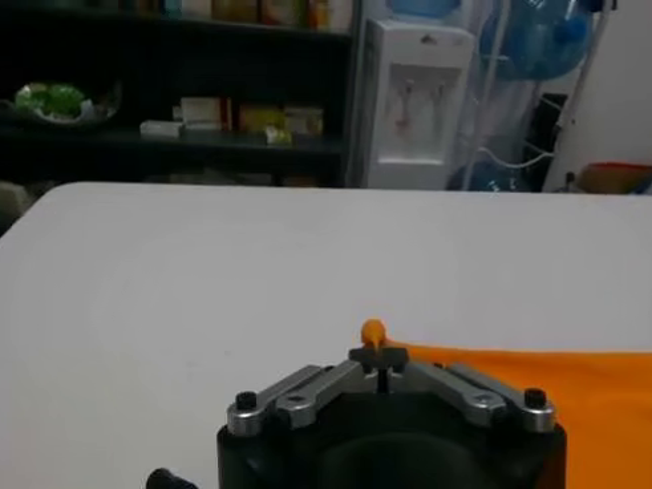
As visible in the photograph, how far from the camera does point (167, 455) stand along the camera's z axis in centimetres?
22.7

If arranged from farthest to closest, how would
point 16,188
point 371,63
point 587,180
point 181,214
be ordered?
1. point 587,180
2. point 16,188
3. point 371,63
4. point 181,214

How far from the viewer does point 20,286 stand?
33.4cm

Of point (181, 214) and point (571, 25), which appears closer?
point (181, 214)

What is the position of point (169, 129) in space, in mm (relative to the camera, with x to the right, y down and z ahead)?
(-531, -391, 1530)

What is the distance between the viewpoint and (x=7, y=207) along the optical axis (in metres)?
1.647

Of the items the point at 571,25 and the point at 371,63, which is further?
the point at 371,63

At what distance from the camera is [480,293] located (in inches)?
13.94

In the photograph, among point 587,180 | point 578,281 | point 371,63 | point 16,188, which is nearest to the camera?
point 578,281

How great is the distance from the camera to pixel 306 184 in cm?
180.6

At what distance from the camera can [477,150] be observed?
1684mm

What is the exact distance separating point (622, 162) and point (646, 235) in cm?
185.9

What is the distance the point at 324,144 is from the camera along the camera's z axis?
1.584m

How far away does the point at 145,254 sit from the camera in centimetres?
37.7

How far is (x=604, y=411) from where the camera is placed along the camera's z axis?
26.1 centimetres

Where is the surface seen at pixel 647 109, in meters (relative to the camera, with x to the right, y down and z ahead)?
(1.413, -0.592, 1.835)

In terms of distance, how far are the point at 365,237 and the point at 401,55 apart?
1.069 m

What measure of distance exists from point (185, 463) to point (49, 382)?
0.103 m

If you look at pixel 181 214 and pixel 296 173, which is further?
pixel 296 173

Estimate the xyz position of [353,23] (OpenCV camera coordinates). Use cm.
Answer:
(8.9, -68.8, 136.9)

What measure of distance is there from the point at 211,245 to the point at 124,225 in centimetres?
8.8

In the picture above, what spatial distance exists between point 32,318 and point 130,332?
70 millimetres

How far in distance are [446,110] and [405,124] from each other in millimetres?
142
